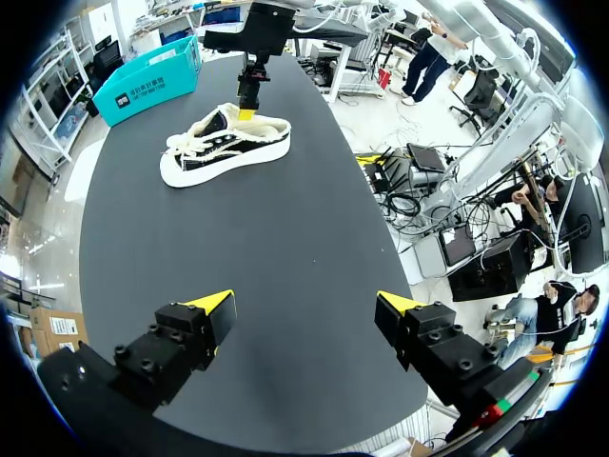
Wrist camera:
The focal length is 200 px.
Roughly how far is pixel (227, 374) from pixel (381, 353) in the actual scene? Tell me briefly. The distance from pixel (227, 374) to pixel (381, 353) is 25.0 centimeters.
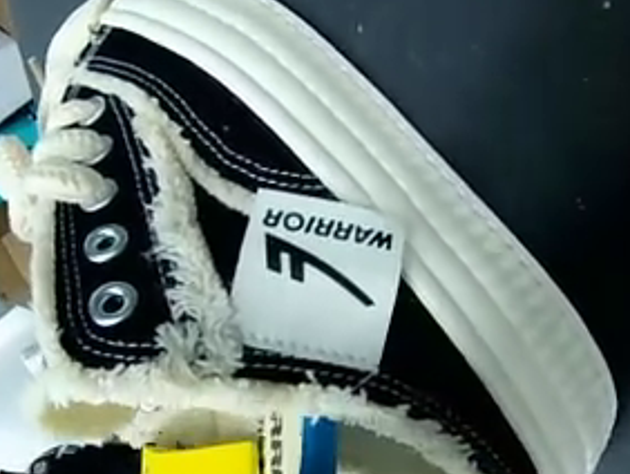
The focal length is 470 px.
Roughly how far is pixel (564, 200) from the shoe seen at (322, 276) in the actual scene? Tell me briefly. The distance from pixel (564, 200) to the shoe seen at (322, 276) is 5.8 centimeters.
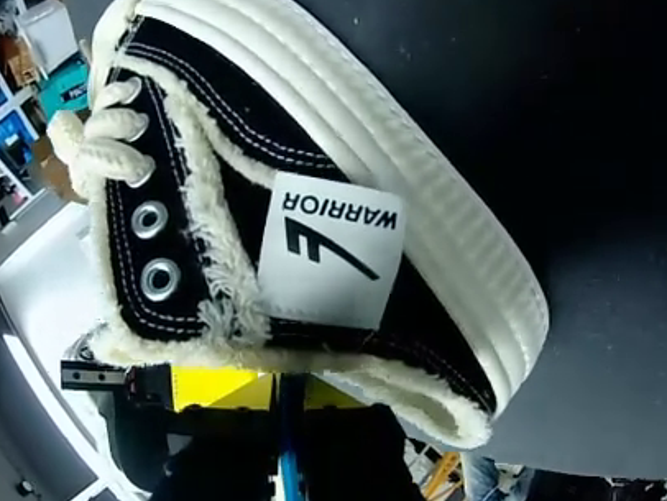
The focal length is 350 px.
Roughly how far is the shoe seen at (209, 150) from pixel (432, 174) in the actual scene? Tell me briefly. The distance from the shoe seen at (209, 150) to pixel (432, 174) is 6.4 centimeters.
